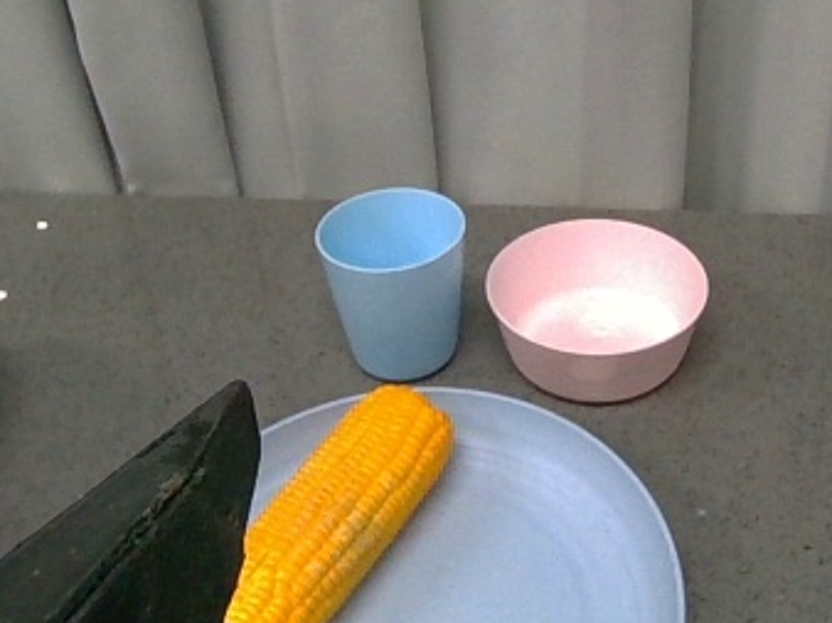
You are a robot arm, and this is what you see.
How far laterally do the gripper fingers have to travel to be aligned with the corn @ (331, 520)? No need to be exact.
=> About 98 mm to the left.
The corn @ (331, 520) — how far ahead of the fingertips along the approach axis? No need to be exact.
=> The corn @ (331, 520): 190 mm.
